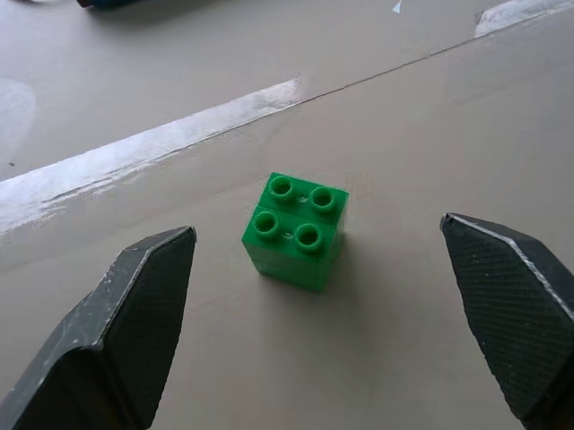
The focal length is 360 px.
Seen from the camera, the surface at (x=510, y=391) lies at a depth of 2.8 in.
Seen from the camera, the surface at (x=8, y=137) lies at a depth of 7.7 in.
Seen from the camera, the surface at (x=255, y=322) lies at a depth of 5.6 in.
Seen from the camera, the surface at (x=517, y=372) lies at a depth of 2.7 in.
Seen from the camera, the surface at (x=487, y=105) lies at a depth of 7.0 in.
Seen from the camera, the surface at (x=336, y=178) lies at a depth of 6.6 in.
